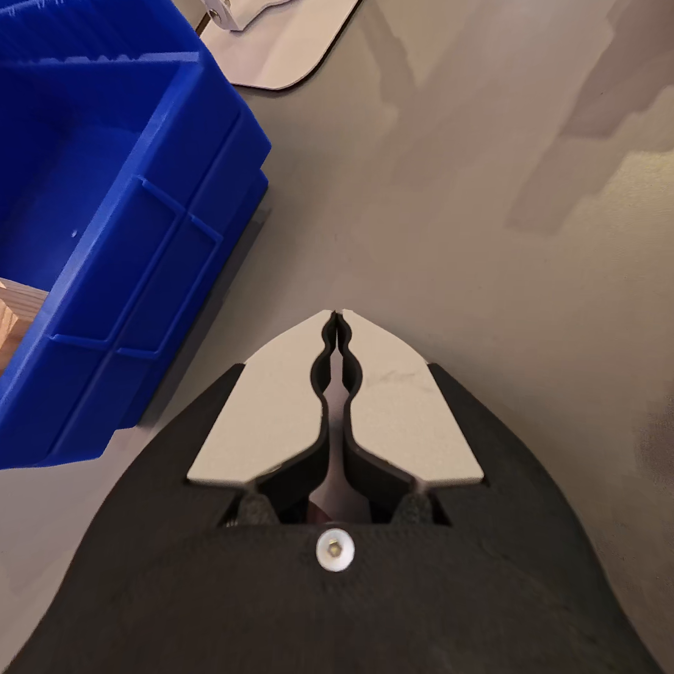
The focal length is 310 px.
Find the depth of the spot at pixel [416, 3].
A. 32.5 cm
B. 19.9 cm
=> B. 19.9 cm
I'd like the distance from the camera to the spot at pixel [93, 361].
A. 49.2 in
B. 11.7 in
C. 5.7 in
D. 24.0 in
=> C. 5.7 in
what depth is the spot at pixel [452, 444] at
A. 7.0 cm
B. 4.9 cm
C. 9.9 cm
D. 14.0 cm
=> A. 7.0 cm
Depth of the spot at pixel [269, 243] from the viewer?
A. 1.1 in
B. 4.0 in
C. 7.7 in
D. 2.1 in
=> C. 7.7 in
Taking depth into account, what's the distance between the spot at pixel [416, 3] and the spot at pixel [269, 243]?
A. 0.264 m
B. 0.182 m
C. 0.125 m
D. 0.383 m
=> B. 0.182 m
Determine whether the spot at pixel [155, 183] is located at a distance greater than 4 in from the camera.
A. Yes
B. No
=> A. Yes
